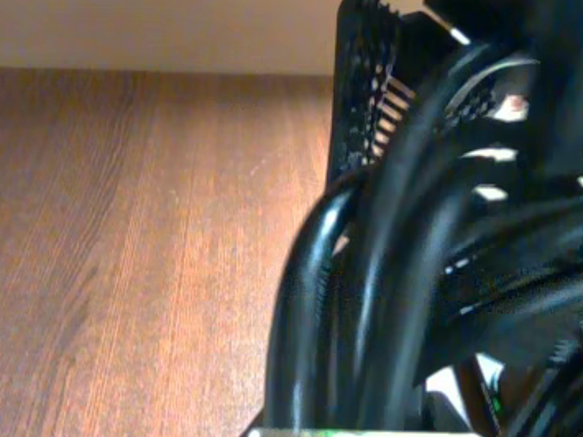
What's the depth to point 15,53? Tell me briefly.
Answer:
About 0.77 m from the camera.
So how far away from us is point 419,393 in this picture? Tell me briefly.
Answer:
Depth: 0.09 m.
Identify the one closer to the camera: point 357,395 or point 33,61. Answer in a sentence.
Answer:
Pretty sure it's point 357,395.
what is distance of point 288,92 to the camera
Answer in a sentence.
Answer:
The camera is 0.77 m from point 288,92.
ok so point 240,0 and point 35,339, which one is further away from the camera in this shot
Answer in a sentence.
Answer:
That would be point 240,0.
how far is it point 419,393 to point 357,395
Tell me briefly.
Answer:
Close to 0.01 m.
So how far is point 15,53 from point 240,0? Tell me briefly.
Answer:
Around 0.31 m, point to point.
